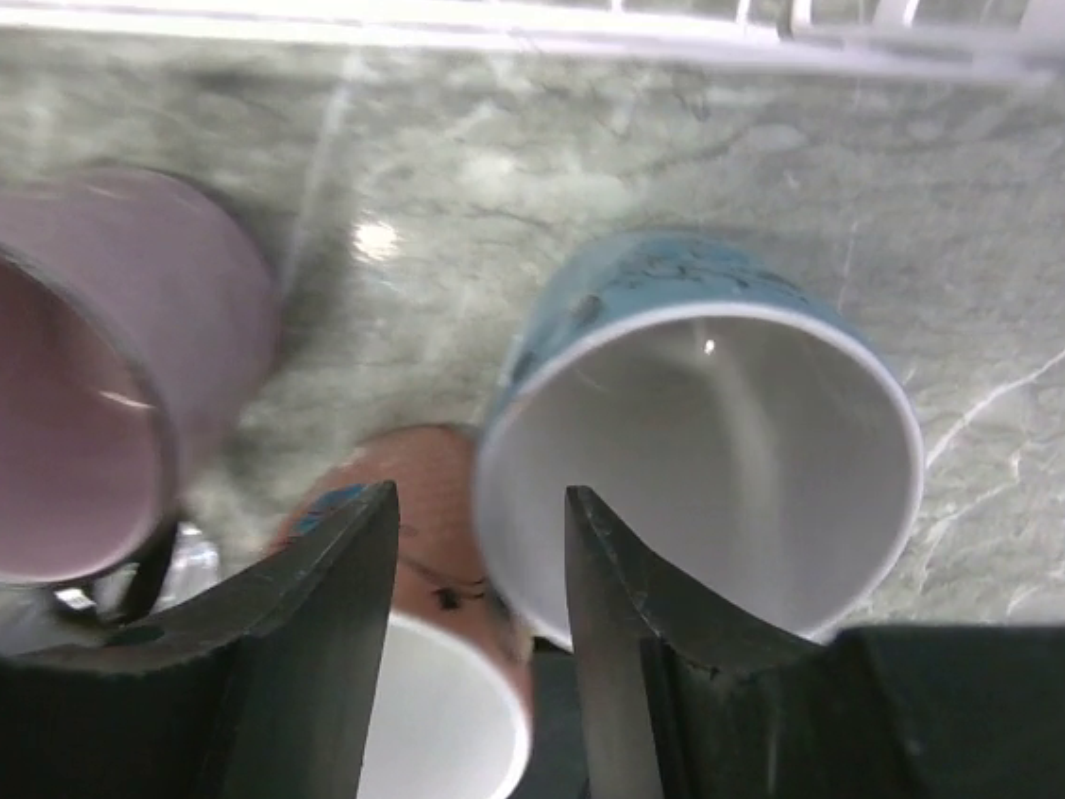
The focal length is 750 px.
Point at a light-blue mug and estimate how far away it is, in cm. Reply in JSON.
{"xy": [680, 382], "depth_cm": 21.0}
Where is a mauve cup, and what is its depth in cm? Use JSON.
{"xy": [38, 367], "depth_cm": 22.0}
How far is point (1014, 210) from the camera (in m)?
0.21
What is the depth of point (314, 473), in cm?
26.2
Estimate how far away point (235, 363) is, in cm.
19.6
